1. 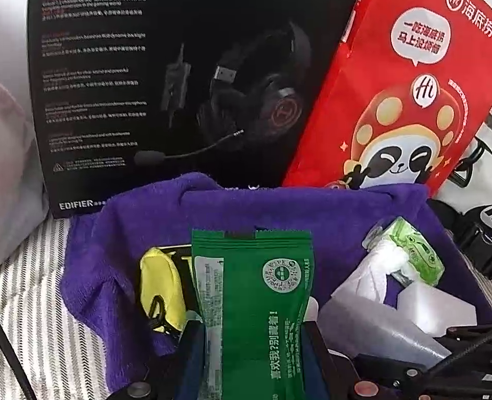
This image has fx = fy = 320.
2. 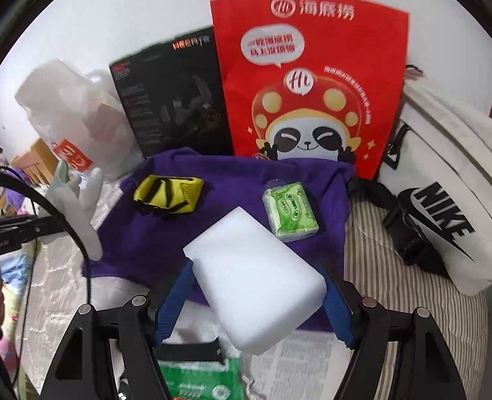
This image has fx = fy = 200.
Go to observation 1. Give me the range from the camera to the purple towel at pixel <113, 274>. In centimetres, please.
16.9
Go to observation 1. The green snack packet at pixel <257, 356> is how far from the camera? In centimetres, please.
10.7
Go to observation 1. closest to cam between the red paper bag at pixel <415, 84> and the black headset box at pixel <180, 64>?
black headset box
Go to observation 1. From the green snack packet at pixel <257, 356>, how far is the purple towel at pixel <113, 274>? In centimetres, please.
10.4
